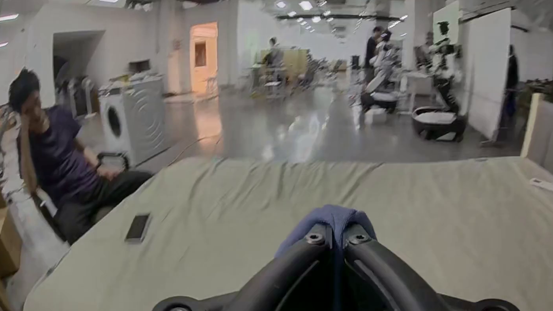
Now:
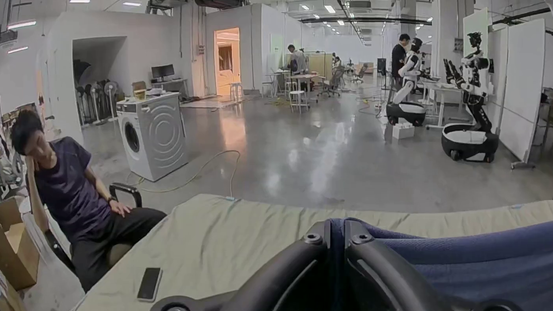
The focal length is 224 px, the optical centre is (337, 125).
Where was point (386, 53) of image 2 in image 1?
[360, 49]
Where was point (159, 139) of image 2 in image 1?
[141, 123]
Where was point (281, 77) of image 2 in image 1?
[257, 71]
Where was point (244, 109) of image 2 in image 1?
[220, 102]
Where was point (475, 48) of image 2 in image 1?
[444, 35]
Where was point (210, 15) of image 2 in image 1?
[187, 10]
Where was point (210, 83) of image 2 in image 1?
[185, 78]
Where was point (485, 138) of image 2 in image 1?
[454, 118]
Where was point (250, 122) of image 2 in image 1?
[226, 114]
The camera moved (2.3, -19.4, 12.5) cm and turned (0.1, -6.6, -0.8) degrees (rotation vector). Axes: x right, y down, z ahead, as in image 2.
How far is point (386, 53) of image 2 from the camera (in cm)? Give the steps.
Same point in image 1: (360, 49)
Lens distortion: small
Corrected for the turn = (360, 49) rotated by (-0.1, 6.6, 0.8) degrees = (388, 49)
Parallax in y = 49 - 53 = -4 px, too small to triangulate
Depth by eye ~ 664.9 cm
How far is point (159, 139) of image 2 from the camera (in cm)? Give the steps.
Same point in image 1: (141, 123)
Lens distortion: too large to triangulate
Depth by eye ~ 184.6 cm
